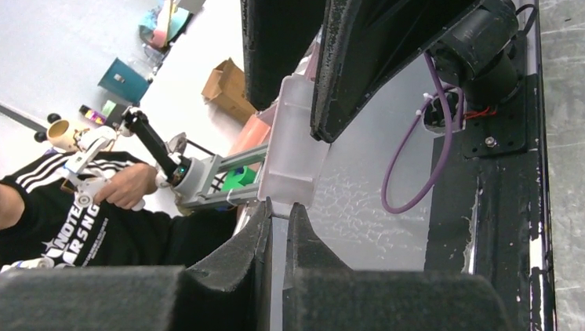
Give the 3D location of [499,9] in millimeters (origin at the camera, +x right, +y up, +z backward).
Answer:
(216, 162, -349)

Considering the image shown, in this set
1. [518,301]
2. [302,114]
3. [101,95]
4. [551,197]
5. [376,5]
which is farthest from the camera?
[101,95]

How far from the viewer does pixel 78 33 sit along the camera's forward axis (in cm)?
253.8

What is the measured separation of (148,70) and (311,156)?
2.970 m

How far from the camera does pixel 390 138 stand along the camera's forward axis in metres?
0.552

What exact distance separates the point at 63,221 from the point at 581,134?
108.8 cm

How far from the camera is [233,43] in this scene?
2.968 metres

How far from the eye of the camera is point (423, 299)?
0.103 feet

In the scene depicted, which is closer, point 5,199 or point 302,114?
point 302,114

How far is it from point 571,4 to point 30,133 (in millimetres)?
2918

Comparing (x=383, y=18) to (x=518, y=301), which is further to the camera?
(x=518, y=301)

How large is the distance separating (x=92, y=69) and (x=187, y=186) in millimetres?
2165

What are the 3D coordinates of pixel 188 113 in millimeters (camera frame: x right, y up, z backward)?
(-826, 415, -2716)

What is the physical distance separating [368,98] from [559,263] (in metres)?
0.305

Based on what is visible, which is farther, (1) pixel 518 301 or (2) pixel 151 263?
(2) pixel 151 263

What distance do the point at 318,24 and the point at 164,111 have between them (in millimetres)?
2690

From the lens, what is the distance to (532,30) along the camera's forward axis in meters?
0.460

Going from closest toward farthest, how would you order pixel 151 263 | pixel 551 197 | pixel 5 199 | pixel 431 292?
pixel 431 292 → pixel 551 197 → pixel 5 199 → pixel 151 263

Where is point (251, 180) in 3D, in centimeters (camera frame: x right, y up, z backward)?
(-10.1, -3.6, -84.0)

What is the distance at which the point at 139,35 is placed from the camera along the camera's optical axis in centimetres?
274.9

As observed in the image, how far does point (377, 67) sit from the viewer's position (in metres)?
0.121

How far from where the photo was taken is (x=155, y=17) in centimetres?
280.1

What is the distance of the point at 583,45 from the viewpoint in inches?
15.62
